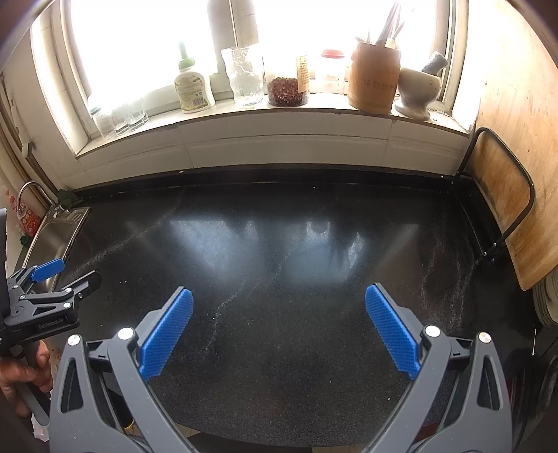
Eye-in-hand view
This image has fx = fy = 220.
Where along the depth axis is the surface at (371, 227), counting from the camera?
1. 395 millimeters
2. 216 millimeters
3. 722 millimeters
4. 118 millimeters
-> 1.
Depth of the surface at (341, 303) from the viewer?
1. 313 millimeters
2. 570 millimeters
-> 1.
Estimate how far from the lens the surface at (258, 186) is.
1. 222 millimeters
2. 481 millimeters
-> 2.
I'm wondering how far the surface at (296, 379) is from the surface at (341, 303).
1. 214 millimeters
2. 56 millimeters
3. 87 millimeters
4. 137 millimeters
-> 4.
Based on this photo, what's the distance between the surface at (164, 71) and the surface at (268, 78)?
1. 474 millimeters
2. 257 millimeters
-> 2.
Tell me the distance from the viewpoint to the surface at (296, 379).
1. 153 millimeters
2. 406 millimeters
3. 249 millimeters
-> 3.
